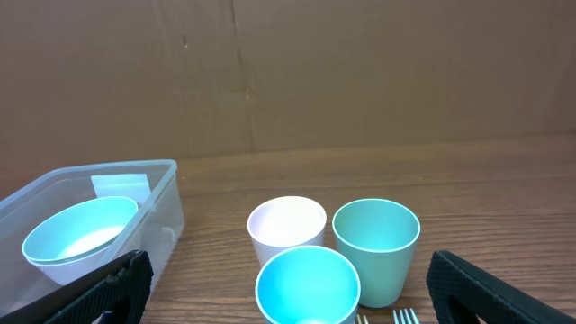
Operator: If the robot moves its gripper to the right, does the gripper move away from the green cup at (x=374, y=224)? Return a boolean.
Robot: False
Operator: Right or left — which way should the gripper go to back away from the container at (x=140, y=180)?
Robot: right
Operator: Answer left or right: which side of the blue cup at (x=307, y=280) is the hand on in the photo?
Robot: left
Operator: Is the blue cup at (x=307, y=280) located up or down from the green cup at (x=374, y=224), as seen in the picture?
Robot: down
